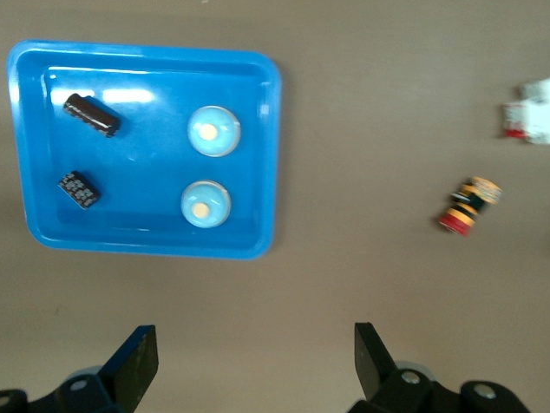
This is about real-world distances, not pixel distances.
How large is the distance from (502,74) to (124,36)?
1.587 ft

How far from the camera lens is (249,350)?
1.738 ft

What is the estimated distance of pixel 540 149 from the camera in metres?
0.44

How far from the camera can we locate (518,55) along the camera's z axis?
0.42 meters

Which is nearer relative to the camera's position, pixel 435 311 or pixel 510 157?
pixel 510 157

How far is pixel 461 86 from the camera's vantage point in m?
0.43

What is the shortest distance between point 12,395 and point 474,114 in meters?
0.51

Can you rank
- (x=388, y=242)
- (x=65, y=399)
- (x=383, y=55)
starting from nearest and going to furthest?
(x=65, y=399) < (x=383, y=55) < (x=388, y=242)

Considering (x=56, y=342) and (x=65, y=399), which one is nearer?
(x=65, y=399)

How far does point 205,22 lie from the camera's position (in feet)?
1.37

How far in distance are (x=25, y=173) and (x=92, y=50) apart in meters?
0.18

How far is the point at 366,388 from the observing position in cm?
12.9

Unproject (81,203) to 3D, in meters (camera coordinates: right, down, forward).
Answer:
(-0.262, -0.004, 0.453)

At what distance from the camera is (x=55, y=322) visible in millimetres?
527

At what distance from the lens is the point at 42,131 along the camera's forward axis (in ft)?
1.46

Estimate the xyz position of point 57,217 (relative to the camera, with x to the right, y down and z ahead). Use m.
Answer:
(-0.312, 0.016, 0.481)

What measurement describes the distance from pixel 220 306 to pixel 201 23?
1.289ft

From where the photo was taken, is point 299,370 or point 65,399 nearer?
point 65,399

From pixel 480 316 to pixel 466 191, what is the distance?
206mm

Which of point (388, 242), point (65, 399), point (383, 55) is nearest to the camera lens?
point (65, 399)

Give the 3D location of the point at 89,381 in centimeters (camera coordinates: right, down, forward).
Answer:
(-5.9, 5.6, 10.6)

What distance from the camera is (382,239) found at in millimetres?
479

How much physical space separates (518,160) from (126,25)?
0.54 meters
